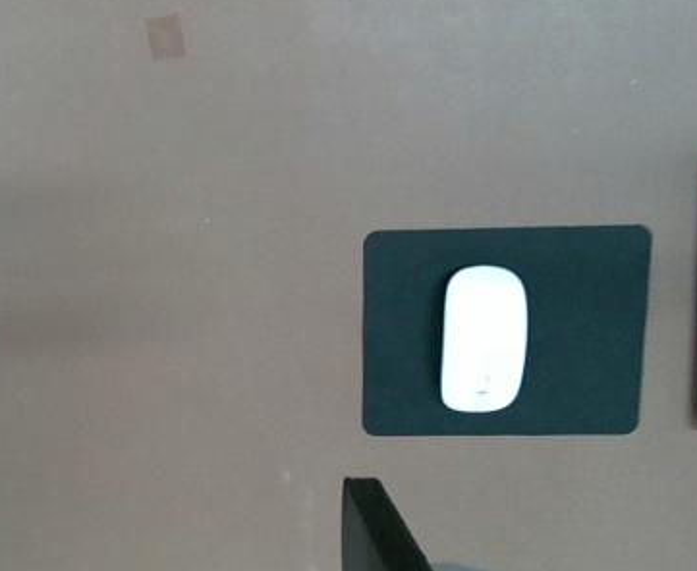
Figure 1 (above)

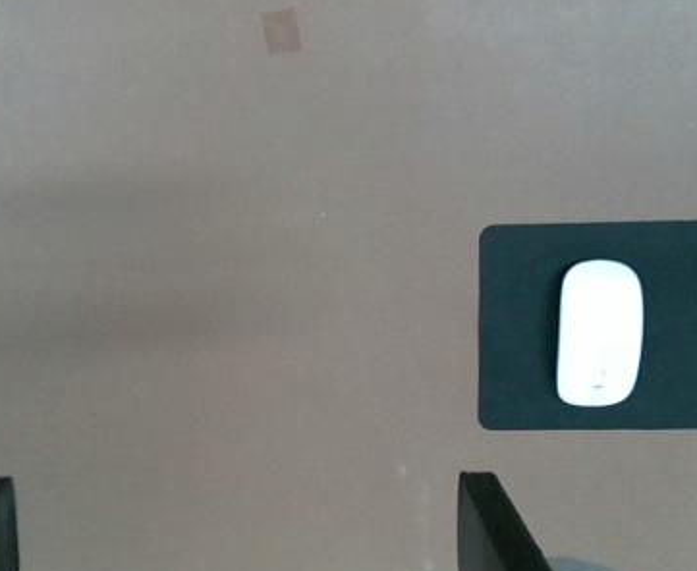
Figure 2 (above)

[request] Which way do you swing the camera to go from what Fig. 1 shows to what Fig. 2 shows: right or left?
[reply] left
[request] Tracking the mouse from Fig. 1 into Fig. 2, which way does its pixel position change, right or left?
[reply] right
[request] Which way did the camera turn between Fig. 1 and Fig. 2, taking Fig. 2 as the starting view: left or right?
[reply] right
